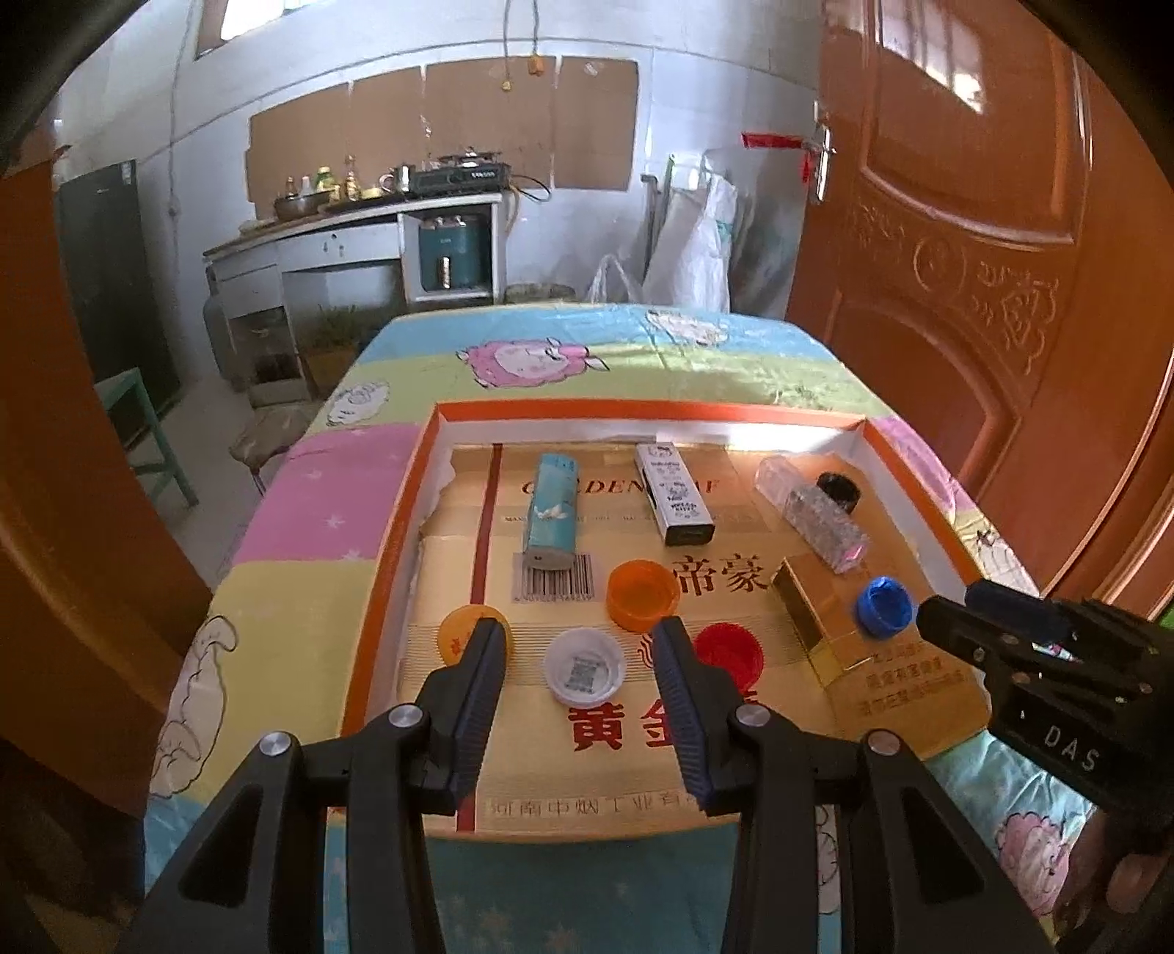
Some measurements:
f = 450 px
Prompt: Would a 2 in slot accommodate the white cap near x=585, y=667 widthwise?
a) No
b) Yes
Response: b)

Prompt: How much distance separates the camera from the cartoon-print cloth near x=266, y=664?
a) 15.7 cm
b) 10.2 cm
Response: a)

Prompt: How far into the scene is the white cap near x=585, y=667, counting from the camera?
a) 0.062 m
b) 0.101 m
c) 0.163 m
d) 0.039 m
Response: c)

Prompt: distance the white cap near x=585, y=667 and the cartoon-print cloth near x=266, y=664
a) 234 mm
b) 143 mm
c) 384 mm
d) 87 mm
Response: b)

